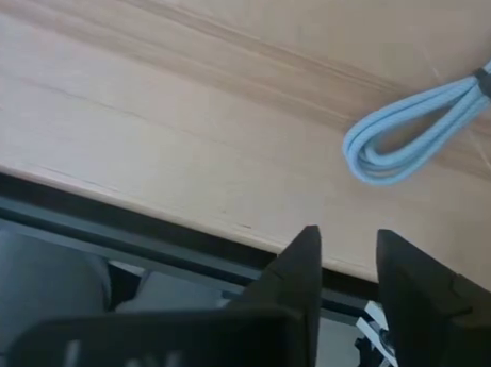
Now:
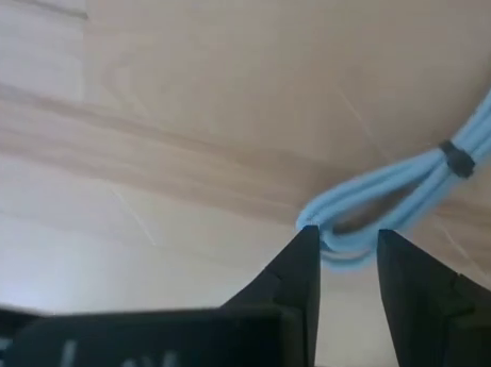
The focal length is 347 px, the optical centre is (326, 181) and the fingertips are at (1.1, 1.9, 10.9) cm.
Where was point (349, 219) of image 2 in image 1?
[393, 135]
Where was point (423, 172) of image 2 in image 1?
[458, 95]
